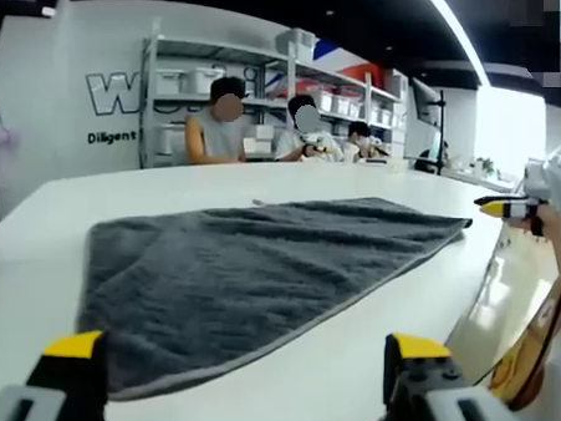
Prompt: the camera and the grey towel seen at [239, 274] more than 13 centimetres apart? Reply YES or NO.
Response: YES

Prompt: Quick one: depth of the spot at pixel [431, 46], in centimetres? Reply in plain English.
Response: From the viewpoint of this photo, the spot at pixel [431, 46] is 370.0 centimetres away.

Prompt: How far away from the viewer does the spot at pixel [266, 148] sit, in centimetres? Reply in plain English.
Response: The depth of the spot at pixel [266, 148] is 268.2 centimetres.

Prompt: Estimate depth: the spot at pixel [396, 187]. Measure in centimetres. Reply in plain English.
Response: The distance from the camera to the spot at pixel [396, 187] is 100.7 centimetres.

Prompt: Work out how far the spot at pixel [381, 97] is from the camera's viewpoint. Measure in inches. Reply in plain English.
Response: Along the camera's viewing axis, the spot at pixel [381, 97] is 170.2 inches out.

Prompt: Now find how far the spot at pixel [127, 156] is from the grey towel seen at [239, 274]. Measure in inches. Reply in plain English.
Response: The actual distance between the grey towel seen at [239, 274] and the spot at pixel [127, 156] is close to 100.6 inches.

